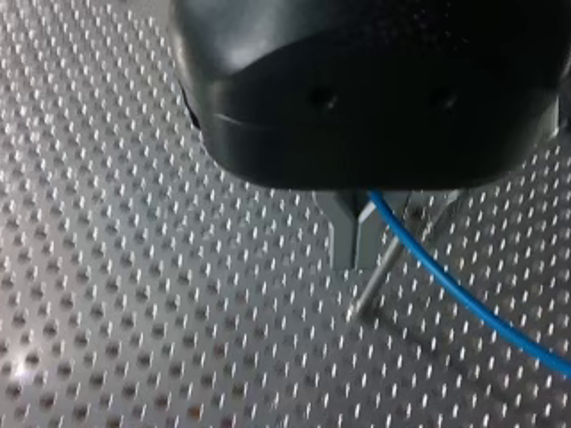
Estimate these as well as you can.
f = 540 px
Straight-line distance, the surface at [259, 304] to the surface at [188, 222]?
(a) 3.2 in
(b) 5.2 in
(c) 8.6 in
(a)
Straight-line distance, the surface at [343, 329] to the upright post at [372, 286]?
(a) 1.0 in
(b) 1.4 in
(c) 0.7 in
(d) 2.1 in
(b)
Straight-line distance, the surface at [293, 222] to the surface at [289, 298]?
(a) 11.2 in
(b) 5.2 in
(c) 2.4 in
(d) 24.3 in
(c)
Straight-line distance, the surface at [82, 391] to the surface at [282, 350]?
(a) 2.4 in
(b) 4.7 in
(b)
